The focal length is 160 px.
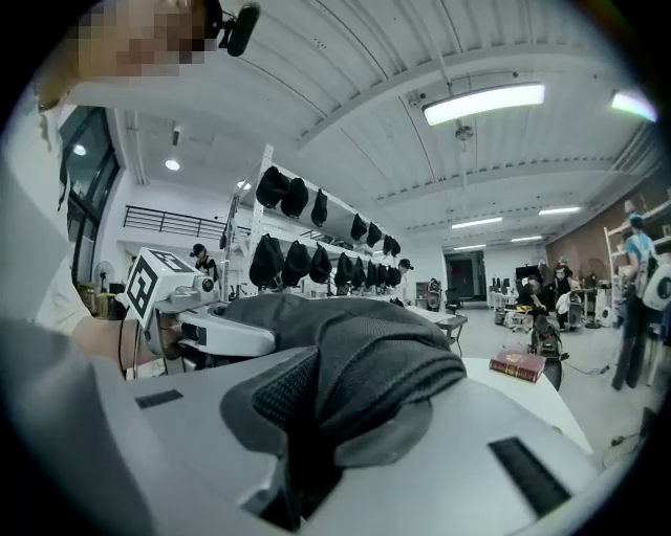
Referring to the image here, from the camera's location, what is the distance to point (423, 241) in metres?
4.94

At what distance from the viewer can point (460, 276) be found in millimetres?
4735

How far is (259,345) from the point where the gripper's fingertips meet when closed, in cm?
6.2

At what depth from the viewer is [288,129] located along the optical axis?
1426mm

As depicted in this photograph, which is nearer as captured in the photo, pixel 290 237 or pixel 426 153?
pixel 290 237

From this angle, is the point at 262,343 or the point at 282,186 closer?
the point at 262,343

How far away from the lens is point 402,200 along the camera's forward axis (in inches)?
104.92

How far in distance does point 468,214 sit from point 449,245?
1.71 metres

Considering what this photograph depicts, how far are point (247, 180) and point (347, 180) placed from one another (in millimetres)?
1896

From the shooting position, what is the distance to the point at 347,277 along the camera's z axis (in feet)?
3.73

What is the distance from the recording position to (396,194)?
2.72 m

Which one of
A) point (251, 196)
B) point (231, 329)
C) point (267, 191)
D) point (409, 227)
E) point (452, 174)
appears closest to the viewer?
point (231, 329)

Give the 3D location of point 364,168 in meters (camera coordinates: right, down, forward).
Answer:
(0.461, -1.541, 2.133)

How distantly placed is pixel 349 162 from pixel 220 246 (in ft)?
6.60

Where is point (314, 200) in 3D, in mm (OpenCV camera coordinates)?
(-156, -543, 1177)

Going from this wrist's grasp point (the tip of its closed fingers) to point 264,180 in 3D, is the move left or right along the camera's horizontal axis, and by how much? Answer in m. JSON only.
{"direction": "left", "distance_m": 0.352}

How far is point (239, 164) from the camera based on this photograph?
1909mm

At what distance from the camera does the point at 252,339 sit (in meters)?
0.12

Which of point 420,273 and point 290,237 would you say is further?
point 420,273

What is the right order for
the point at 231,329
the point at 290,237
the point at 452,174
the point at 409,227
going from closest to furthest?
the point at 231,329
the point at 290,237
the point at 452,174
the point at 409,227

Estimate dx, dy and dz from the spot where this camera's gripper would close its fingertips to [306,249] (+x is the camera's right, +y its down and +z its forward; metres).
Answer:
(-0.139, -0.160, 0.730)

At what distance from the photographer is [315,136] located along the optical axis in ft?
4.48

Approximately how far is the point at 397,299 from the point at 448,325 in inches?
28.16

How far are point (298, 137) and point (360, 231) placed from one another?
56.61 inches

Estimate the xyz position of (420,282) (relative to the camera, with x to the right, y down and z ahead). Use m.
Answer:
(2.947, 0.429, 4.949)

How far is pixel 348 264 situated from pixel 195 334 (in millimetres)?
1078

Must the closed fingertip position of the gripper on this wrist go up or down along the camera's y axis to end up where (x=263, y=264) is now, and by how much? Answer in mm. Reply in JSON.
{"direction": "up", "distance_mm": 76}
